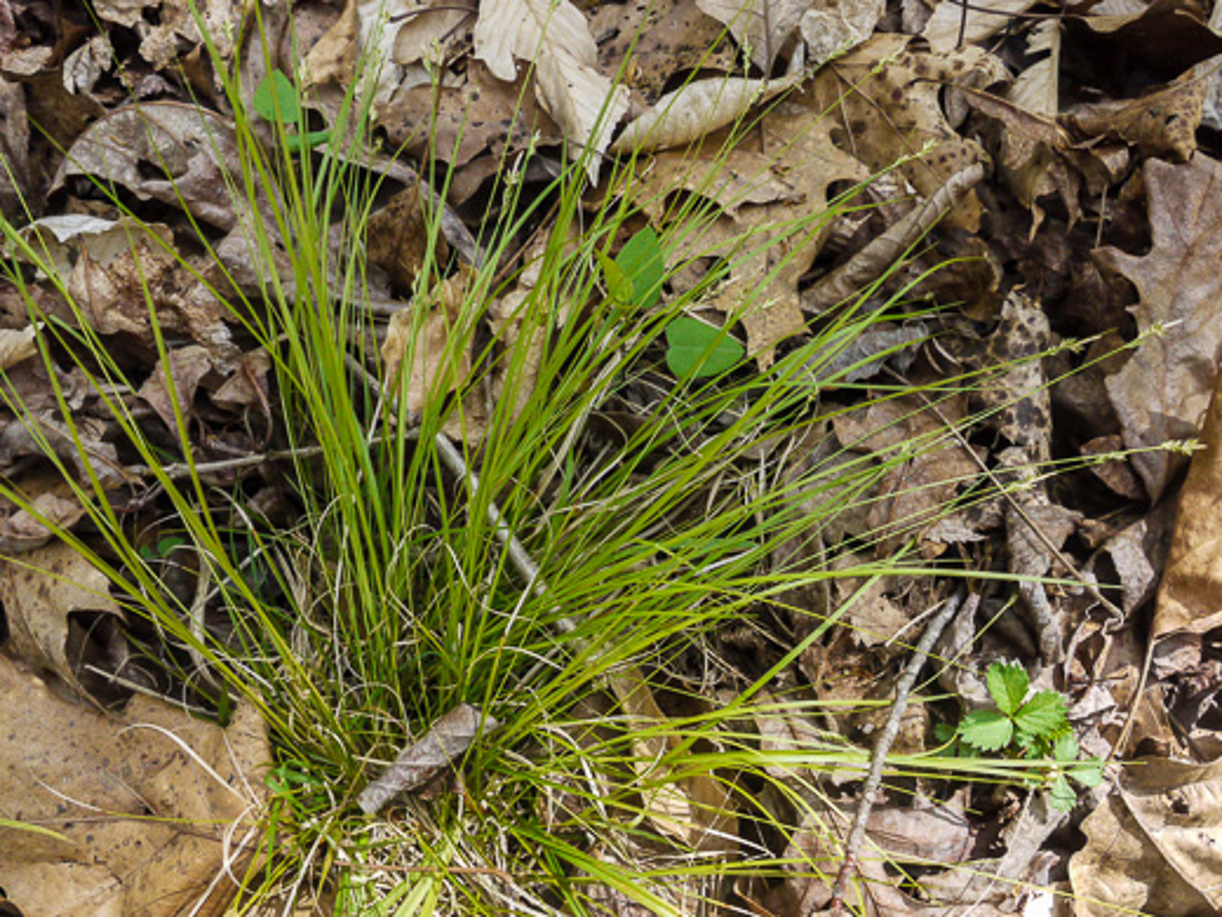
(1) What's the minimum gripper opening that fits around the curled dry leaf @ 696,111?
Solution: 2.1cm.
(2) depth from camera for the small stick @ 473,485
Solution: 41.9cm.
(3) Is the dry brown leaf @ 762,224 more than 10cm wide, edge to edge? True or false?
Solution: False.
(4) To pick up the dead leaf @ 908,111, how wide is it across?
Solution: 6.0cm.
